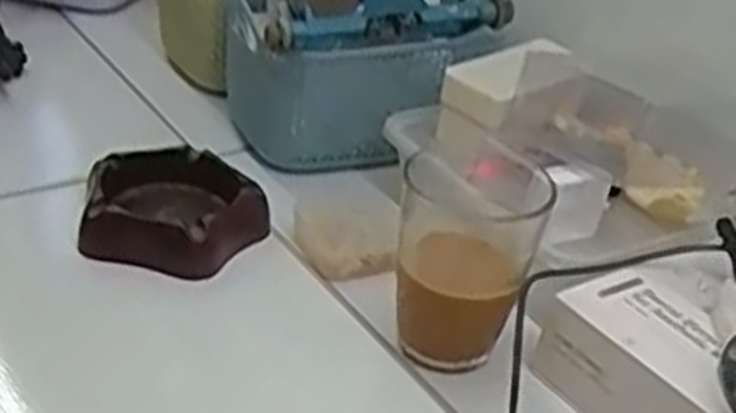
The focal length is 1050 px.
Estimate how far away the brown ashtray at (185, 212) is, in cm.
58.1
